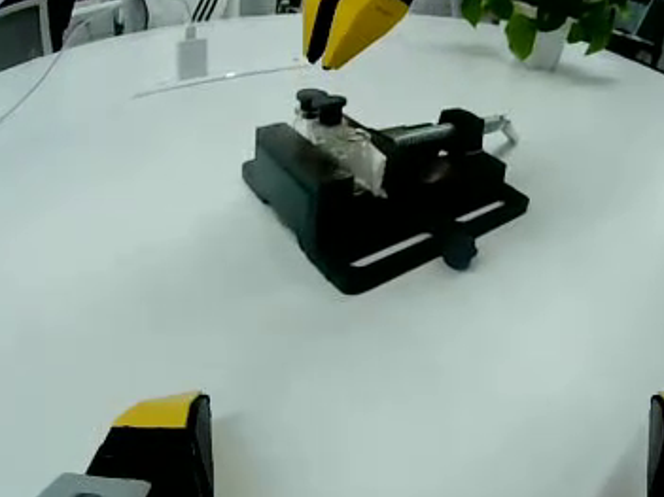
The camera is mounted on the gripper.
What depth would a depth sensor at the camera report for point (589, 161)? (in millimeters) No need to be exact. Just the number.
323
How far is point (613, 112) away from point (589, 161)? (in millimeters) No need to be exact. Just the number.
282
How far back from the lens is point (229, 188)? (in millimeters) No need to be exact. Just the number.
258
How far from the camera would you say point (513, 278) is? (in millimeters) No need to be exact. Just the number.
194
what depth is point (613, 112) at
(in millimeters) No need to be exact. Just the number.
488
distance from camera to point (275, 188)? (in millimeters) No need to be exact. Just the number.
219
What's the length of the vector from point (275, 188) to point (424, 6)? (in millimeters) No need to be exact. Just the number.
1662
